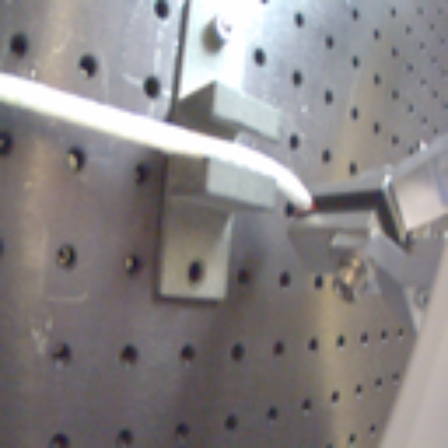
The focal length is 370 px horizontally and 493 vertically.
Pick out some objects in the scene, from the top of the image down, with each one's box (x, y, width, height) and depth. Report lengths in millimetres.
gray metal bracket: [175, 0, 109, 140]; 112 mm
gray metal bracket: [158, 158, 118, 143]; 125 mm

